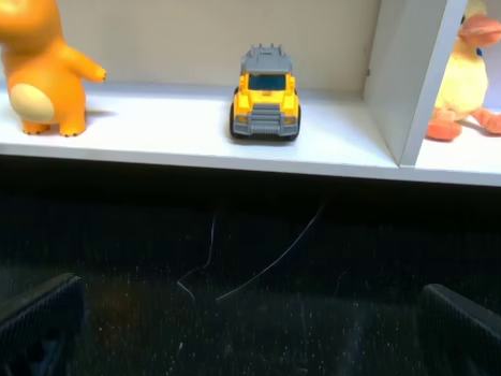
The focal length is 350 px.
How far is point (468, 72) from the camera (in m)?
0.320
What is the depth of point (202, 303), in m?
0.283
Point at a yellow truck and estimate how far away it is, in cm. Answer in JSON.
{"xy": [266, 107], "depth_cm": 29.0}
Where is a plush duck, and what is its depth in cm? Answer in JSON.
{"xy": [481, 32], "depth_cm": 29.9}
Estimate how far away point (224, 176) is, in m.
0.443
